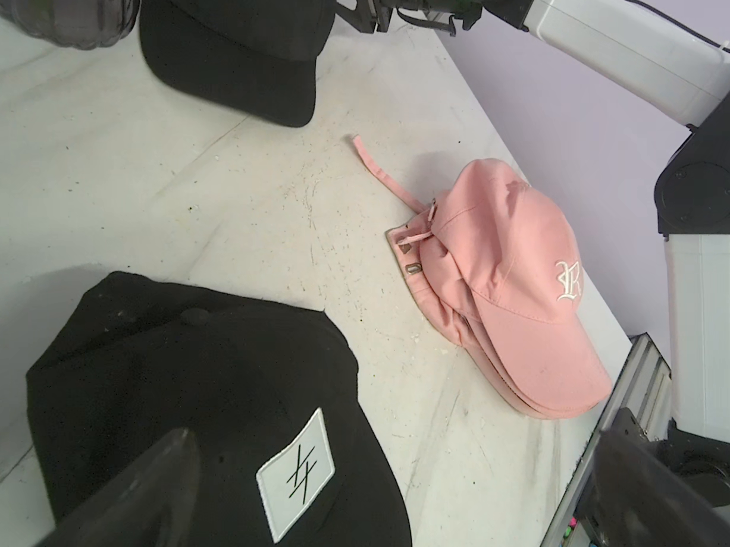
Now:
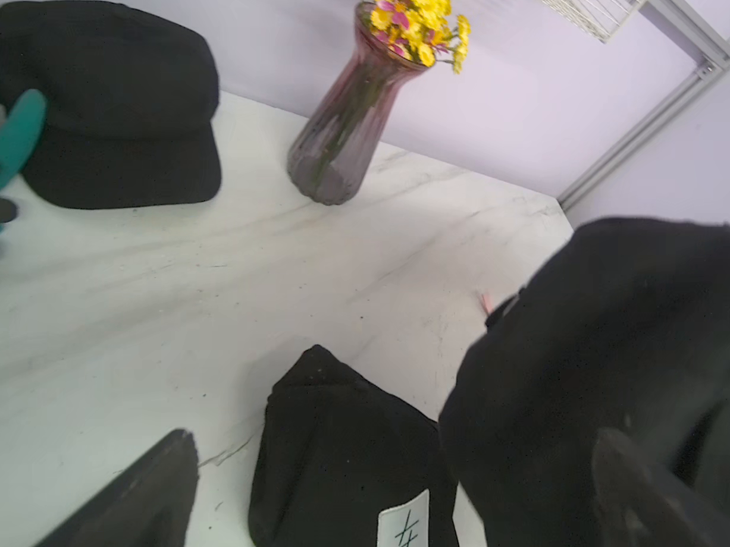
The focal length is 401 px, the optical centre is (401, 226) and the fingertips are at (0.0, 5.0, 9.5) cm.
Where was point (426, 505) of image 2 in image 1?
[321, 425]
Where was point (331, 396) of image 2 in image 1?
[139, 351]
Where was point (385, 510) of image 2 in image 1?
[265, 464]
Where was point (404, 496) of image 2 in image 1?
[288, 437]
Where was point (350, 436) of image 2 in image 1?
[184, 398]
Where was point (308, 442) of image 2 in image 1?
[112, 436]
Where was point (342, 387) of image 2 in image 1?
[161, 329]
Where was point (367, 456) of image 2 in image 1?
[219, 415]
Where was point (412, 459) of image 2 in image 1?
[287, 388]
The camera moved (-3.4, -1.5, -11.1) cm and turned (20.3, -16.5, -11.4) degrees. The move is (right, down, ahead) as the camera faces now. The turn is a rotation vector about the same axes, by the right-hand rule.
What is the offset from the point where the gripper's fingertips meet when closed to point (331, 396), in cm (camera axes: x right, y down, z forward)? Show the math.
In image 1: (139, 351)
Lens distortion: small
With the camera's turn undone = (139, 351) rotated by (-20.3, 16.5, 11.4) degrees = (222, 451)
Parallax in x = 222 - 331 = -109 px
Pixels from centre = 222 - 401 = -179 px
Depth = (focal length * move right - pixels from centre * move ahead) / parallax = (401 * (-3.4) - (-179) * (-11.1)) / (-109) = (-1363.4 - 1986.9) / (-109) = -3350.3 / (-109) = 30.7 cm
Right of the camera ≈ -5.4 cm
Down from the camera ≈ 12.2 cm
Offset = (right, down, depth) - fingertips = (-5.4, 12.2, 30.7) - (0.0, 5.0, 9.5) = (-5.4, 7.2, 21.2) cm
Between the fingers? no
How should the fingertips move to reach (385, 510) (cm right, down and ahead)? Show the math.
In image 1: (265, 464)
Lens distortion: small
With the camera's turn undone = (265, 464) rotated by (-20.3, 16.5, 11.4) degrees = (293, 650)
Parallax in y = 650 - 510 = 140 px
Pixels from centre = 650 - 226 = 424 px
Depth = (focal length * move down - pixels from centre * move ahead) / parallax = (401 * (-1.5) - 424 * (-11.1)) / 140 = (-601.5 - (-4706.4)) / 140 = 4104.9 / 140 = 29.3 cm
Right of the camera ≈ -1.1 cm
Down from the camera ≈ 19.5 cm
Offset = (right, down, depth) - fingertips = (-1.1, 19.5, 29.3) - (0.0, 5.0, 9.5) = (-1.1, 14.5, 19.8) cm
Between the fingers? no
